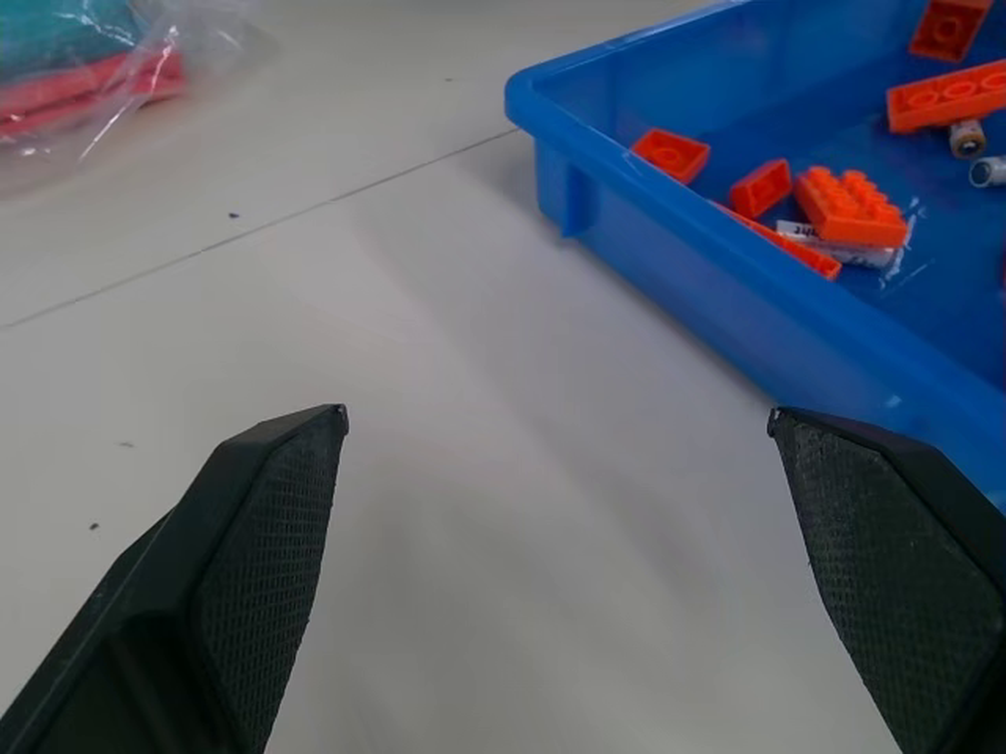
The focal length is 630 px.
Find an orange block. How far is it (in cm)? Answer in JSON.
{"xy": [846, 211], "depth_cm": 23.3}
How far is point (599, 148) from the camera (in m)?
0.21
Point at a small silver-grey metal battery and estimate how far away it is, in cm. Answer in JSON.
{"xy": [986, 173], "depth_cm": 27.1}
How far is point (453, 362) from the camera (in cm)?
22.0
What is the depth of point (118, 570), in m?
0.06
